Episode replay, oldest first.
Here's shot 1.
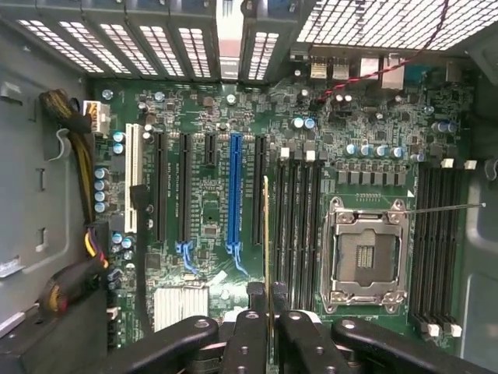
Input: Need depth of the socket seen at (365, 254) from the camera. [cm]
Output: 26.7 cm
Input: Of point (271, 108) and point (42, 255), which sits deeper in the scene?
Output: Point (271, 108)
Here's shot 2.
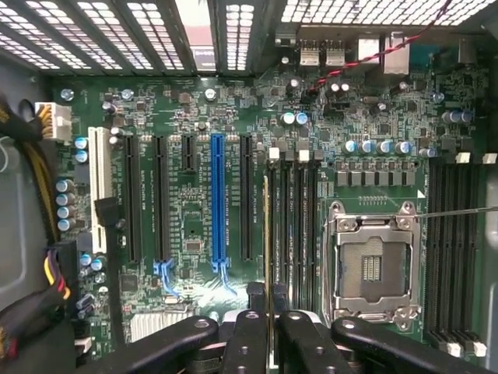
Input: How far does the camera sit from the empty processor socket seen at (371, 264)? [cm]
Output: 23.3 cm
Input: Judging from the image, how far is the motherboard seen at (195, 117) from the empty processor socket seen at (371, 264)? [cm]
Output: 17.3 cm
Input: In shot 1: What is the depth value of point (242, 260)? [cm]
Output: 26.3 cm
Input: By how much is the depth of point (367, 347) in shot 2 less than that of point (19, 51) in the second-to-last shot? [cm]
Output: 7.6 cm
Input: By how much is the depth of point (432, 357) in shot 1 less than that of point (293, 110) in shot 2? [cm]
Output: 14.2 cm
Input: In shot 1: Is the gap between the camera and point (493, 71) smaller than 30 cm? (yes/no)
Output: Yes
